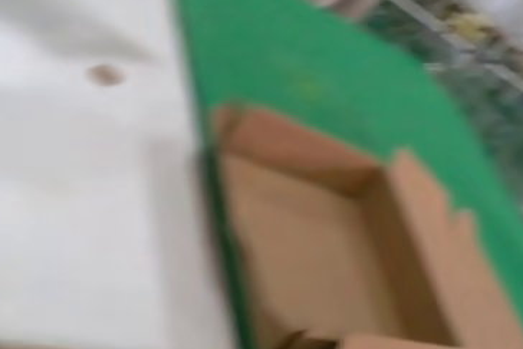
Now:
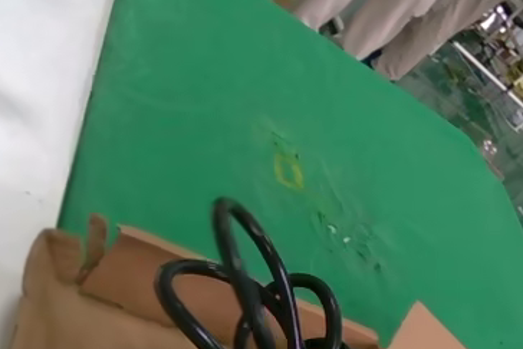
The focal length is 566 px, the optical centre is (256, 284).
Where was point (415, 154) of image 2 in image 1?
[382, 74]
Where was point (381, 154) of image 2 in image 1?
[359, 75]
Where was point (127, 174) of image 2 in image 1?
[221, 91]
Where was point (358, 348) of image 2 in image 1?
[376, 170]
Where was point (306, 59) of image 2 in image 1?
[295, 14]
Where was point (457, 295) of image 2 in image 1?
[427, 161]
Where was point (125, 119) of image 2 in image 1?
[209, 60]
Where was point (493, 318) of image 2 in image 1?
[454, 176]
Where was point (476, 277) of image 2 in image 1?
[438, 152]
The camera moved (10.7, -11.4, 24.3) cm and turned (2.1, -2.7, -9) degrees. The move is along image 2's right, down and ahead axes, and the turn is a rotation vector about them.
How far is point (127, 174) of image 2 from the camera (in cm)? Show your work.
Match in image 1: (221, 91)
Lens distortion: small
Without the rotation = (221, 91) rotated by (-2.1, 2.7, 9) degrees = (276, 113)
Disparity in x = 276 − 127 = 149 px
Pixels from centre = 276 − 256 = 20 px
Depth = (focal length × move right − pixels from centre × move ahead) ÷ disparity = (566 × 10.7 − 20 × 24.3) ÷ 149 = (6056.2 − 486) ÷ 149 = 5570.2 ÷ 149 = 37.4 cm
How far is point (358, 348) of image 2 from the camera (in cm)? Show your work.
Match in image 1: (376, 170)
Lens distortion: small
Without the rotation = (376, 170) rotated by (-2.1, 2.7, 9) degrees = (418, 212)
Disparity in y = 212 − 348 = -136 px
Pixels from centre = 212 − 284 = -72 px
Depth = (focal length × move down − pixels from centre × move ahead) ÷ disparity = (566 × (-11.4) − (-72) × 24.3) ÷ (-136) = (-6452.4 − (-1749.6)) ÷ (-136) = -4702.8 ÷ (-136) = 34.6 cm
